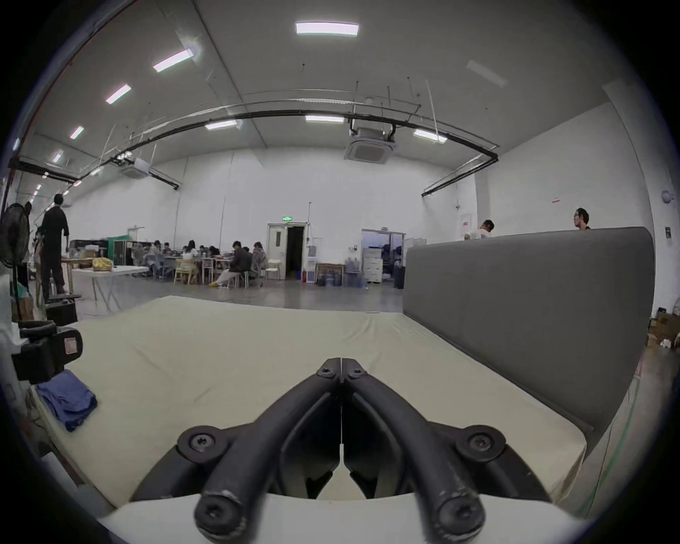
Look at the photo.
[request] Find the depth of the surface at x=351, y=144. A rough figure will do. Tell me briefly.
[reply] 3.7 m from the camera.
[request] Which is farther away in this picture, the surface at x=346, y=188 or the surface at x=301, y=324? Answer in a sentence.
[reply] The surface at x=346, y=188 is farther.
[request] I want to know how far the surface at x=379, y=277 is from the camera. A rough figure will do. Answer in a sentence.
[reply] It's roughly 7.9 m from the lens.
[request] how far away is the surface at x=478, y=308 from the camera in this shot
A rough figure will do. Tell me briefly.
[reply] Maybe 0.7 m.
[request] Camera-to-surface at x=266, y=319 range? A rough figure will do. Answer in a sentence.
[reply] The camera is 1.1 m from the surface at x=266, y=319.
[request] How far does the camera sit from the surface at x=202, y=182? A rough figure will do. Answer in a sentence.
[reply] It's roughly 6.6 m from the lens.
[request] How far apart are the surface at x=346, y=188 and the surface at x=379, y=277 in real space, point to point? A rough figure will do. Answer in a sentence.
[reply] They're about 3.7 m apart.
